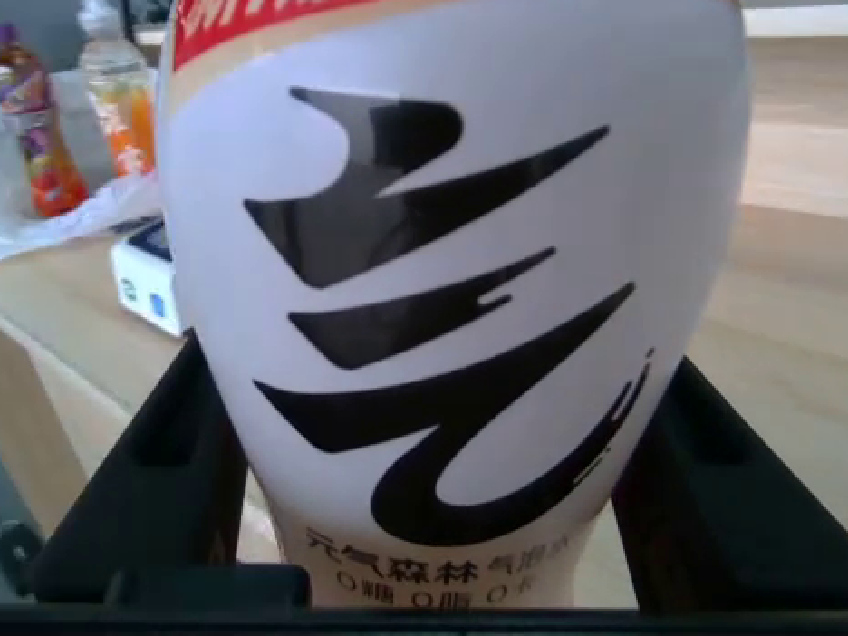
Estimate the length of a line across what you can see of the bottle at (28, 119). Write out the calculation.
Real span ≈ 6.0 cm
Opposite edges: (9, 127), (57, 108)
Span in the image = √((57 - 9)² + (127 - 108)²) = 52 px
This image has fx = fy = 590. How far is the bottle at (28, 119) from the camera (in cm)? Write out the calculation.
Distance from the camera = focal length · real span / span in the image = 590 · 6.0 / 52 = 68.1 cm
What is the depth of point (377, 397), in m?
0.068
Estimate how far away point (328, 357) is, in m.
0.067
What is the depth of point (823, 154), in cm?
46.6
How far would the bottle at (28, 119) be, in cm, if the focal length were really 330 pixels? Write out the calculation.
Distance from the camera = focal length · real span / span in the image = 330 · 6.0 / 52 = 38.1 cm
